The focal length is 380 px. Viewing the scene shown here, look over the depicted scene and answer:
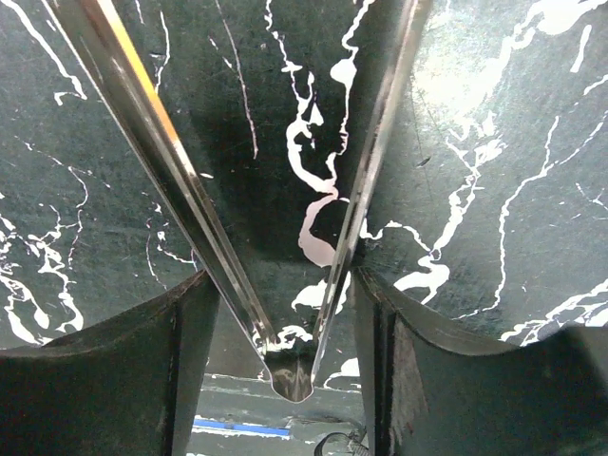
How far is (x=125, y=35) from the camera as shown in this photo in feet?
0.335

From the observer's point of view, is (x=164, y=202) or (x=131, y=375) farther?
(x=164, y=202)

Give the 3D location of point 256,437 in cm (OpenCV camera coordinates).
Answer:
(-3.4, 14.6, 26.4)

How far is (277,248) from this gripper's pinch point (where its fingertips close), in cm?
1.0

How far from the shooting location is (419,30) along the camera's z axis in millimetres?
98

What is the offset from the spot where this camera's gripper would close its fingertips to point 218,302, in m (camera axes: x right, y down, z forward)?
(-0.029, 0.013, 0.009)

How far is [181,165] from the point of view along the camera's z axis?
0.128 m

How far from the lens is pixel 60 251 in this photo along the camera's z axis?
15.7 cm

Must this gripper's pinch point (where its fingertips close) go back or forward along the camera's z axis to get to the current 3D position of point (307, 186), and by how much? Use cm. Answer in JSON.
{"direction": "back", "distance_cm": 1.8}

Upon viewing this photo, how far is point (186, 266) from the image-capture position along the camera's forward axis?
6.27 inches

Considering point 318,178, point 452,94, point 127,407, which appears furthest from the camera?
point 318,178

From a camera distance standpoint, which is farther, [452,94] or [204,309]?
[204,309]

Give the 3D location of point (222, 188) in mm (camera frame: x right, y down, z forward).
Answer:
(-29, -15, 133)

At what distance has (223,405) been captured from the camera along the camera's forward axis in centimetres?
24.3

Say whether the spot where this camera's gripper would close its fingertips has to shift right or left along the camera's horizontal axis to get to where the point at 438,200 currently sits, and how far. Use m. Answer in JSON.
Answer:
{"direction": "right", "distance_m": 0.056}

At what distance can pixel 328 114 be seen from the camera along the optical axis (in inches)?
4.50

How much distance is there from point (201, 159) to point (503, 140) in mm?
98

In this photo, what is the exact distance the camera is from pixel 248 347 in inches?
7.70

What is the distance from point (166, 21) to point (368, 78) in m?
0.057

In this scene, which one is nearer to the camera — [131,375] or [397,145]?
[131,375]

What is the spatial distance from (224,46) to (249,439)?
26.0 centimetres

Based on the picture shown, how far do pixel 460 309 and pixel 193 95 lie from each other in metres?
0.141

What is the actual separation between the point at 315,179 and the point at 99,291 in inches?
4.64

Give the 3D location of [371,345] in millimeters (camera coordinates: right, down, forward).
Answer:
(21, 35, 114)

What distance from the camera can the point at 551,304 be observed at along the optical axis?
0.164 metres

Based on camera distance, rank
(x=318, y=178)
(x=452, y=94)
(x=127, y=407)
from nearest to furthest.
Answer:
(x=127, y=407), (x=452, y=94), (x=318, y=178)

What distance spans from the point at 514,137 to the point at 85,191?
0.488 feet
